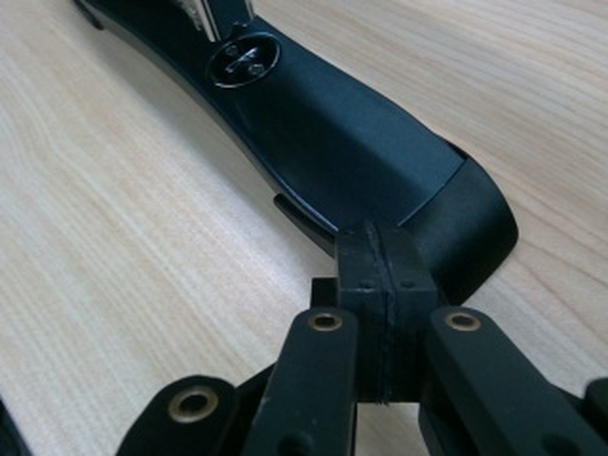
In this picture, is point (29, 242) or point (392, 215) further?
point (29, 242)

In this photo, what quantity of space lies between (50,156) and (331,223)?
116 millimetres

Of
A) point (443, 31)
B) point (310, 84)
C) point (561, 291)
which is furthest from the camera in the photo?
point (443, 31)

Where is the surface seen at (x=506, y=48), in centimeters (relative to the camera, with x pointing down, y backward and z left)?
(-7.1, -15.6, -7.9)

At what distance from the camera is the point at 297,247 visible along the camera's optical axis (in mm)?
130

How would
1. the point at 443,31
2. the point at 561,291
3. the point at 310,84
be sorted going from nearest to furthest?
1. the point at 561,291
2. the point at 310,84
3. the point at 443,31

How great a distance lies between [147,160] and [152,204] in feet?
0.064

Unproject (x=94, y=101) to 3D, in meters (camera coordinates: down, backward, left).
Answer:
(-0.051, -0.173, 0.085)

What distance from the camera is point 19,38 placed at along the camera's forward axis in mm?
199

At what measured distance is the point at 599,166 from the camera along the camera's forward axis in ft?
0.419

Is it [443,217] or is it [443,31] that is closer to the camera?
[443,217]

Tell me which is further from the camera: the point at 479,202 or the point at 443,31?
the point at 443,31

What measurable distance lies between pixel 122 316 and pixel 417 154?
101 millimetres

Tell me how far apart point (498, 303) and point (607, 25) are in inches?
5.00

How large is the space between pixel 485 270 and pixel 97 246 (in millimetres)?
123

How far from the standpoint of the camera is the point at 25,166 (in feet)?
0.532

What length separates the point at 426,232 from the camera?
112 millimetres

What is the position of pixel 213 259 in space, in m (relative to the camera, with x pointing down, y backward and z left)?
(0.010, -0.133, 0.028)

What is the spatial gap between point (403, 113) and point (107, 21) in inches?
5.18

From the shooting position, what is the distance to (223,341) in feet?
0.395

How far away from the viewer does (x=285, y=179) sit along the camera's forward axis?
0.129 meters

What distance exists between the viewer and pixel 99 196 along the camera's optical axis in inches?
5.94

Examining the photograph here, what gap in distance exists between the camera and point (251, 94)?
0.144 m
